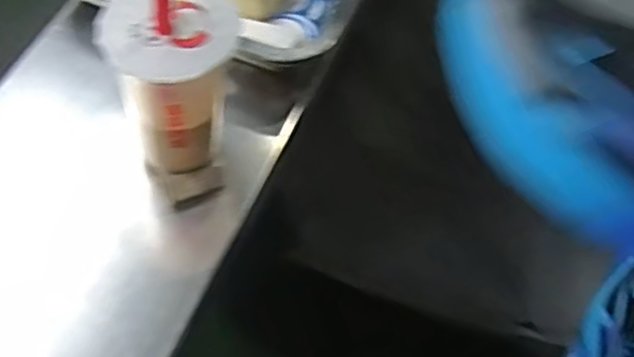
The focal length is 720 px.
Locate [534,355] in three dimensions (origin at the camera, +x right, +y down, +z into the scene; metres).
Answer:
(0.292, 0.241, 1.111)

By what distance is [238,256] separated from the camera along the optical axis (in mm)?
1163

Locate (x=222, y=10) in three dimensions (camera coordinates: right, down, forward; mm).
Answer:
(-60, -107, 451)

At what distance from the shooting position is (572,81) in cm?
31.7

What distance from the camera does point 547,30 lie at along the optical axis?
13.19 inches

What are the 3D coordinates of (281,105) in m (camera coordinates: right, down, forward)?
(-0.031, -0.062, 0.618)

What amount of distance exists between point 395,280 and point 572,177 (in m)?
0.86

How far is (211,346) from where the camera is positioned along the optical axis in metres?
1.14

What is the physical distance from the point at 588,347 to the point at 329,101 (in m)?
0.54

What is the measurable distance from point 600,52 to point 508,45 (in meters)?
0.04

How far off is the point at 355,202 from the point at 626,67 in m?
0.83

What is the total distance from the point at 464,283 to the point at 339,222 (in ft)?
0.64

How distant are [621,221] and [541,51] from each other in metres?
0.07

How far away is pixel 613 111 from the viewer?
30.8cm

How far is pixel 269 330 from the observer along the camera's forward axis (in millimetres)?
1169

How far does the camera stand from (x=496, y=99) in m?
0.33

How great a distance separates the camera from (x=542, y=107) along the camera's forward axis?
31.7 centimetres

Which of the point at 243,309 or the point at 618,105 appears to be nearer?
the point at 618,105

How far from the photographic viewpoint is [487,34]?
0.34 meters
